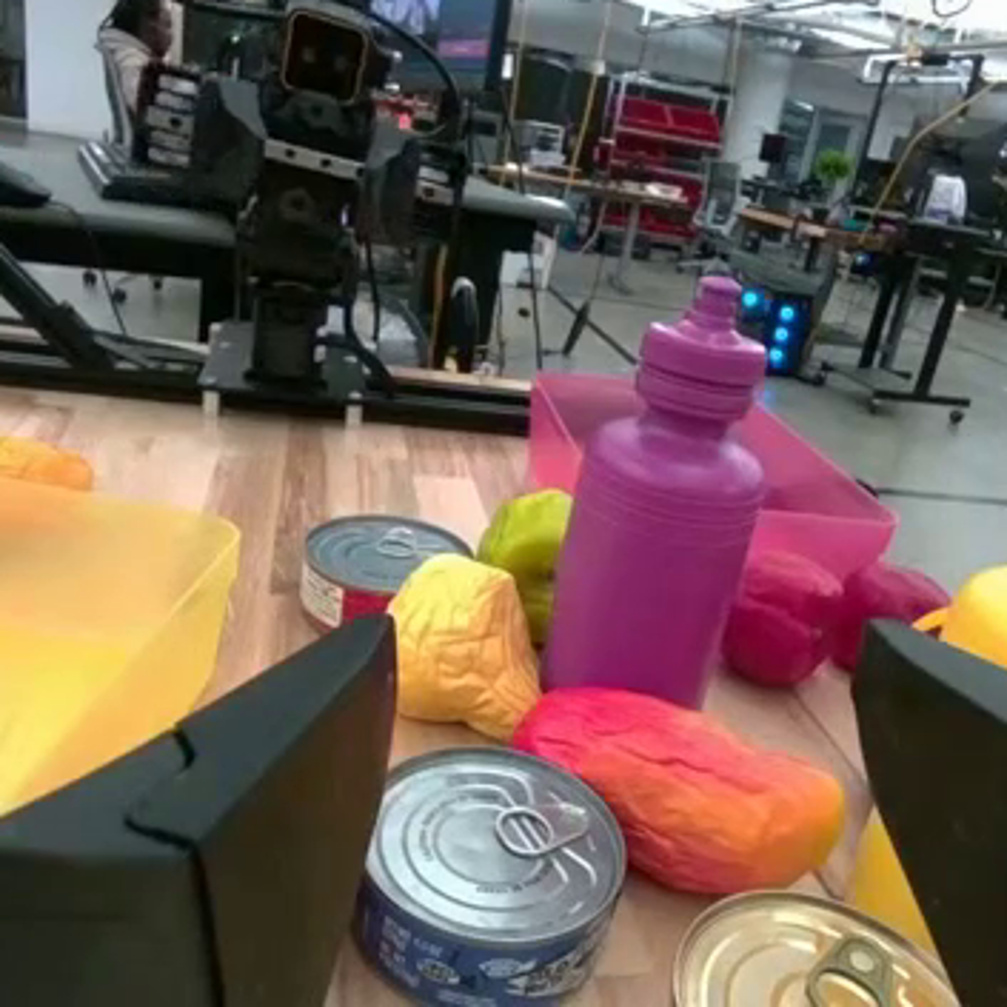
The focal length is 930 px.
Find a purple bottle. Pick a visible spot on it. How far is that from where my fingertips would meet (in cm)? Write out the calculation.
Where the fingertips would meet: pixel (627, 653), depth ~ 10.9 cm
Purple bottle: pixel (671, 480), depth ~ 35.3 cm
Forward = object depth - fingertip depth = 35.3 - 10.9 = 24.4 cm
Right of the fingertips ~ 4.1 cm
Down from the fingertips ~ -2.4 cm
Distance = sqrt(forward**2 + right**2 + down**2) = sqrt(24.4**2 + 4.1**2 + (-2.4)**2) = 24.9 cm
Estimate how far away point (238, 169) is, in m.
0.468
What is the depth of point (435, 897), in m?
0.269
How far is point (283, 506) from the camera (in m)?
0.571
